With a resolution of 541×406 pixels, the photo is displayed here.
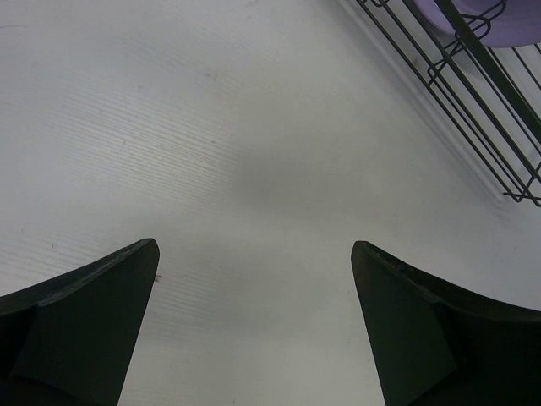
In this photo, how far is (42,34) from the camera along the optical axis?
0.251 meters

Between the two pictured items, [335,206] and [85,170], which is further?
[335,206]

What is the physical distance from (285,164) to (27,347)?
0.268 meters

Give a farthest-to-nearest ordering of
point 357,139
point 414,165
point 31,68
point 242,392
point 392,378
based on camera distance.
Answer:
point 414,165, point 357,139, point 242,392, point 31,68, point 392,378

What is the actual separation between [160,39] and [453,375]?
0.304 m

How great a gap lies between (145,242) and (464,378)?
11.8 centimetres

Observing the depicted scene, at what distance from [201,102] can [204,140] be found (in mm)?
33

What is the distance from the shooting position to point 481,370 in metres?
0.062

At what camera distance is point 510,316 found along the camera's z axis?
63 millimetres

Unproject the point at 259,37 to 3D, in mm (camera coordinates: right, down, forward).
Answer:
(-7, -159, 305)

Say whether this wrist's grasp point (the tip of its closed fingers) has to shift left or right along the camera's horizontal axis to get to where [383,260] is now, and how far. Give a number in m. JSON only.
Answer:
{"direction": "right", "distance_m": 0.046}

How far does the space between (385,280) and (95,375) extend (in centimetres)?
9.5

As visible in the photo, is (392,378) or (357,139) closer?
(392,378)

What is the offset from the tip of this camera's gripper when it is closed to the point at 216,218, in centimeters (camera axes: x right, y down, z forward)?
(-4.0, -0.8, 14.9)

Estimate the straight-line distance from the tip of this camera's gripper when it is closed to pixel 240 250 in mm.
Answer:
160

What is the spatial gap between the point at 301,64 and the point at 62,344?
0.306 metres

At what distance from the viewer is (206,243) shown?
0.296m

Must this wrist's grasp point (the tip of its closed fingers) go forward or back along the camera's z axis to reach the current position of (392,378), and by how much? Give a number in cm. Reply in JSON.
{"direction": "back", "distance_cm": 4.6}

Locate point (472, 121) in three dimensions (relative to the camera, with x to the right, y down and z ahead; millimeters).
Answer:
(220, -93, 349)

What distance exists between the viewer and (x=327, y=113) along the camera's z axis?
330 mm

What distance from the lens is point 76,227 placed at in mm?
262

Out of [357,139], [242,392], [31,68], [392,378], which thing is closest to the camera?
[392,378]

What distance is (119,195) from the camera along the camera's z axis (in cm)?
27.2

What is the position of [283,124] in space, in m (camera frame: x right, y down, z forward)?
(0.016, -0.080, 0.316)

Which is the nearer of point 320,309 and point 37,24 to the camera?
point 37,24

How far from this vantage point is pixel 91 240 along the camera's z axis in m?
0.266

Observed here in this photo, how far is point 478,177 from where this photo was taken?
0.398 metres
